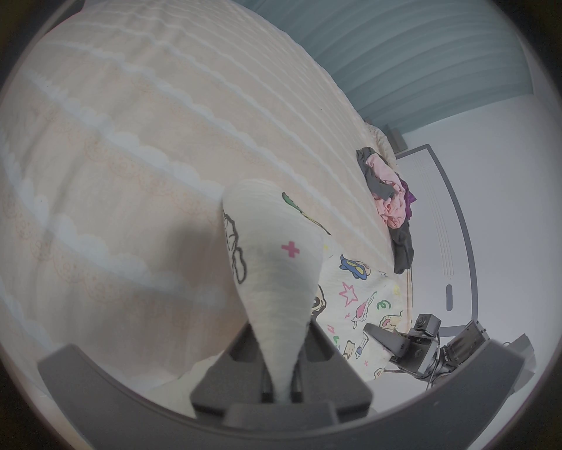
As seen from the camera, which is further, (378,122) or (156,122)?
(378,122)

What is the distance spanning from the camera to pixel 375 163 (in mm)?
442

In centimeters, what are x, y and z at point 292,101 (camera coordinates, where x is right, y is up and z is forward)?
(2.4, 24.4, 24.8)

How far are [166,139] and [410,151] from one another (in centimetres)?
173.0

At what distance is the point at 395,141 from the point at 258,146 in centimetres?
167.5

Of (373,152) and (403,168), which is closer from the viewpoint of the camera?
(373,152)

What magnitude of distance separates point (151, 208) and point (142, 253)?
1.21 inches

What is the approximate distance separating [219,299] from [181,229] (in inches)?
2.31

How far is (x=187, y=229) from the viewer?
9.9 cm

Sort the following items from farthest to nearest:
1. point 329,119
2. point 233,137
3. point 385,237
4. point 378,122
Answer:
point 378,122 → point 385,237 → point 329,119 → point 233,137

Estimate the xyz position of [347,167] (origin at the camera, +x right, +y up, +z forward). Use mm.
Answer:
(166, 144, 345)

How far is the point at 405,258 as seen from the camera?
18.62 inches

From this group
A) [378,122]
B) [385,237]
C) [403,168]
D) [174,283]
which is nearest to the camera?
[174,283]

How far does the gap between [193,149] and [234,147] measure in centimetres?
4.2

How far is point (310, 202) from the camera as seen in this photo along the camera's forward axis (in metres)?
0.20

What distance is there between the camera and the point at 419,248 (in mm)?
792

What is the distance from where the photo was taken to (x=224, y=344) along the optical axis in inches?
3.74

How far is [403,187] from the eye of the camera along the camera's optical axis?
0.50 meters

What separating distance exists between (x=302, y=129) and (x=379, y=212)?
15.27 inches

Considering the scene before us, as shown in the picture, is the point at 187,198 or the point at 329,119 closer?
the point at 187,198

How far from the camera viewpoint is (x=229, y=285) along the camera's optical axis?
4.35 inches

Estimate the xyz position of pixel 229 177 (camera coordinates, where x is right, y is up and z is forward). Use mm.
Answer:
(-46, 43, 131)

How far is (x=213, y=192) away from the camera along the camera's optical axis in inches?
4.63
